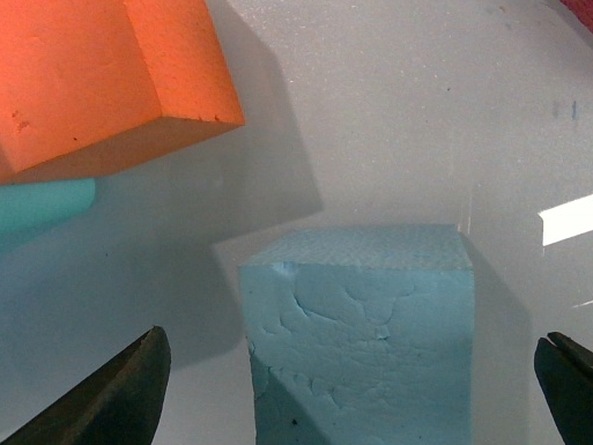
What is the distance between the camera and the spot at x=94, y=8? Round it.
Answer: Somewhere near 4in.
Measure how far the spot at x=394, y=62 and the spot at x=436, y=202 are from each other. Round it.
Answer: approx 2in
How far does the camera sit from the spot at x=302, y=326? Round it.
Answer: Looks like 4in.
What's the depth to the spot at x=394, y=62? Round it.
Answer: 6in from the camera.
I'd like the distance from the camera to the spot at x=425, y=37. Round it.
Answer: 6in.
